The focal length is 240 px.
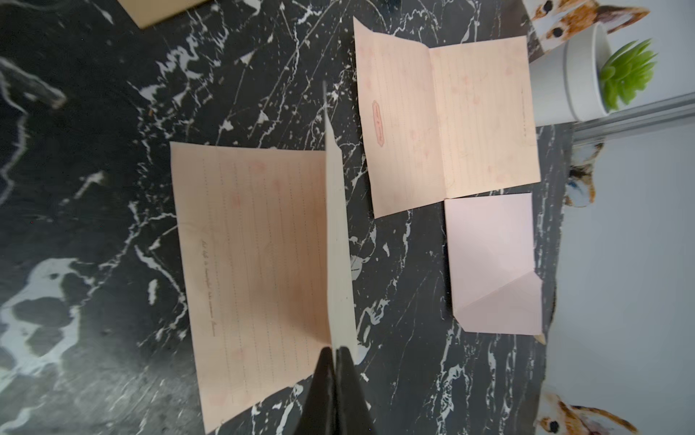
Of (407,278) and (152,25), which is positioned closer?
(152,25)

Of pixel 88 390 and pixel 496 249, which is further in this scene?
pixel 496 249

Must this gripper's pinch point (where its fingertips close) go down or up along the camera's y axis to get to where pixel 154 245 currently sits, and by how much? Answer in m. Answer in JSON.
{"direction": "up", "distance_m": 0.039}

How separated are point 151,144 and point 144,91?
0.024 metres

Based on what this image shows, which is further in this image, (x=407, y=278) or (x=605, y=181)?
(x=605, y=181)

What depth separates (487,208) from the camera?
0.983 ft

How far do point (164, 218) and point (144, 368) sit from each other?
0.223 feet

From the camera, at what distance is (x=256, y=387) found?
14.5 centimetres

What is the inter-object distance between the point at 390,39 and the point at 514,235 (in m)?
0.290

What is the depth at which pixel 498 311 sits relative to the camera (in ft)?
0.919

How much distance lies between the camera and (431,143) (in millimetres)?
240

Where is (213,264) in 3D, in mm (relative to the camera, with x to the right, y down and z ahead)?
(-68, 23, 134)

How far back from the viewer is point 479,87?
0.833ft

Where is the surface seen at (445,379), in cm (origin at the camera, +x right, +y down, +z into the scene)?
(11.1, 15.2, 24.9)

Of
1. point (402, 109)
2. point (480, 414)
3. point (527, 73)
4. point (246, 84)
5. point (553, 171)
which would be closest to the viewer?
point (246, 84)

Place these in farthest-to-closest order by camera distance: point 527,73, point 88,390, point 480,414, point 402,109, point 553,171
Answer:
point 553,171 → point 480,414 → point 527,73 → point 402,109 → point 88,390

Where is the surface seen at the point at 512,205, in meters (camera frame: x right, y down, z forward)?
(0.244, -0.019, 0.337)

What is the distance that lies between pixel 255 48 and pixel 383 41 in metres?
0.118

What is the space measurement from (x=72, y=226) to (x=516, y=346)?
46.9 centimetres

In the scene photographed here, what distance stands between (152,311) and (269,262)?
60 millimetres

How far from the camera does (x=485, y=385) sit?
0.962ft

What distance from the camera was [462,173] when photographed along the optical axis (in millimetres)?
258

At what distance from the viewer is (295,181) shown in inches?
6.35

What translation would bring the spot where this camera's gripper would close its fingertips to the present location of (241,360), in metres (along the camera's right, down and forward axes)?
(-0.056, 0.025, 0.046)

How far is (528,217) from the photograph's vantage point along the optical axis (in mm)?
368

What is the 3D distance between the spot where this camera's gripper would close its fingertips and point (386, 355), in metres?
0.129

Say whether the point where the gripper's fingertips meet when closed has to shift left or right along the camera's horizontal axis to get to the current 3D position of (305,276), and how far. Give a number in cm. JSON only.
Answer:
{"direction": "left", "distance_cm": 2.2}
